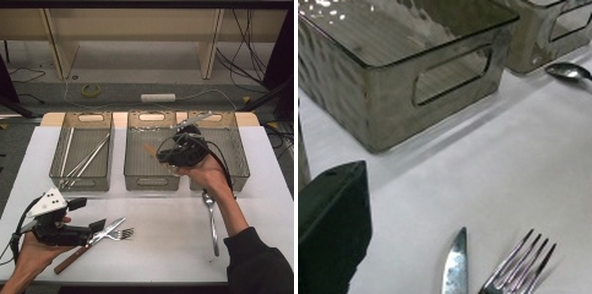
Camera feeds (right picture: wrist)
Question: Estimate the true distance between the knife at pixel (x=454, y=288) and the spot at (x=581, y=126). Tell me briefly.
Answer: The Euclidean distance from the knife at pixel (x=454, y=288) to the spot at (x=581, y=126) measures 0.20 m.

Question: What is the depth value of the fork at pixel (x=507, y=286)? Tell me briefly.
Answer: From the viewpoint of this photo, the fork at pixel (x=507, y=286) is 0.21 m away.

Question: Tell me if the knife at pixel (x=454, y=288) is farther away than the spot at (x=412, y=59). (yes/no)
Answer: no

